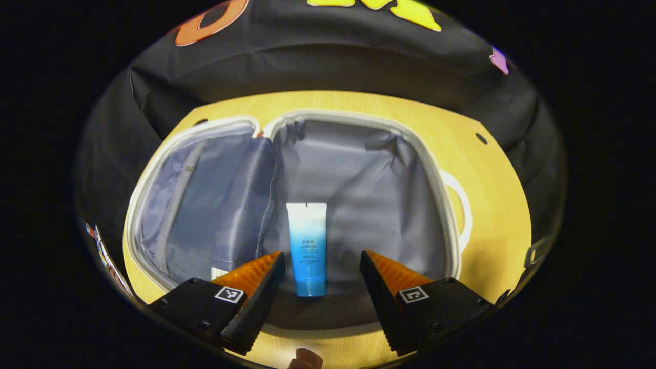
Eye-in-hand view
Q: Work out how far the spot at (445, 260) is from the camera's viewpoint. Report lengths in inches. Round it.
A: The estimated depth of the spot at (445, 260) from the camera is 4 inches.
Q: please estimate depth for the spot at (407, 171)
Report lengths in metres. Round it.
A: The depth of the spot at (407, 171) is 0.20 metres.
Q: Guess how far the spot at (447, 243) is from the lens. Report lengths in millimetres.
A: The spot at (447, 243) appears at a camera distance of 118 millimetres.
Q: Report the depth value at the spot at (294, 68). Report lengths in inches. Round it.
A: The z-distance from the camera to the spot at (294, 68) is 12 inches.
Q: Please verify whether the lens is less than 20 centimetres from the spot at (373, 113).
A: No
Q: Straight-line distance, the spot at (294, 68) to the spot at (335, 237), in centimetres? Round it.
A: Taking depth into account, the spot at (294, 68) and the spot at (335, 237) are 44 centimetres apart.
